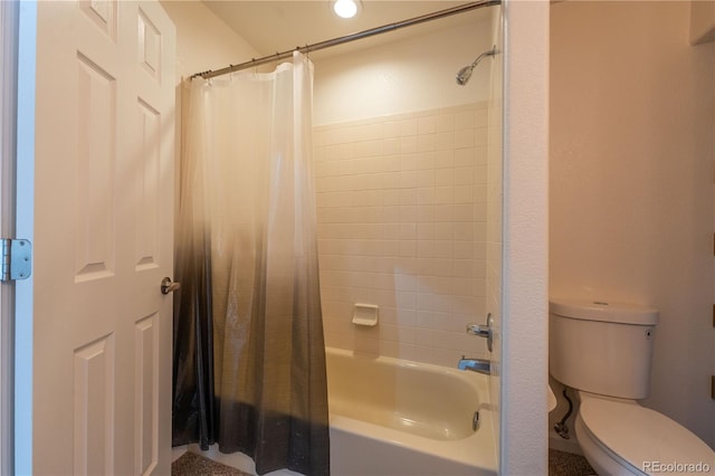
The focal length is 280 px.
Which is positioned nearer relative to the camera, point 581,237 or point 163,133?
point 163,133

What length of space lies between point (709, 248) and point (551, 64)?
116 centimetres

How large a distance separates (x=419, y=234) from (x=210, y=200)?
3.75 ft

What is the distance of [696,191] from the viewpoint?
1.29 metres

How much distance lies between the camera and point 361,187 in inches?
70.9

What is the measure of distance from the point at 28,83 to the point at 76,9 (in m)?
0.26

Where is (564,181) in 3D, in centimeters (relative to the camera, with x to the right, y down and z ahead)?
(109, -30, 147)

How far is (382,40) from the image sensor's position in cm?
173

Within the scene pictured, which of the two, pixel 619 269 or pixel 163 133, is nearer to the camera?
pixel 163 133

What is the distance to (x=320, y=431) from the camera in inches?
43.4

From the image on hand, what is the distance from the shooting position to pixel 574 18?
1.45 metres

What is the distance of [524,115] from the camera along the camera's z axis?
2.28 feet

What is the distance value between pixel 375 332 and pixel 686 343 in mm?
1501

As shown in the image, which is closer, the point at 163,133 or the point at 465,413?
the point at 163,133

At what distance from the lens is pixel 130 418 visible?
906 millimetres

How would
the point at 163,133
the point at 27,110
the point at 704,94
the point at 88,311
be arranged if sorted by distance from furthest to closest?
the point at 704,94
the point at 163,133
the point at 88,311
the point at 27,110

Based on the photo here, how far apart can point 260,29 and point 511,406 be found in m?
2.18

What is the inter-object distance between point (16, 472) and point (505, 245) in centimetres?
124

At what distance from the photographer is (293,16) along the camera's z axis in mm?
1563

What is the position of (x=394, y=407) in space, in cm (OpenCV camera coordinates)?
(22, 99, 163)

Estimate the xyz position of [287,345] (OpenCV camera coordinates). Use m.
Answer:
(-0.30, 0.46, 1.18)

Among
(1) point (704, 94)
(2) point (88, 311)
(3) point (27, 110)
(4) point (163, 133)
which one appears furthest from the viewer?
(1) point (704, 94)

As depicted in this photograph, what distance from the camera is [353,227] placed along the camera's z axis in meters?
1.82
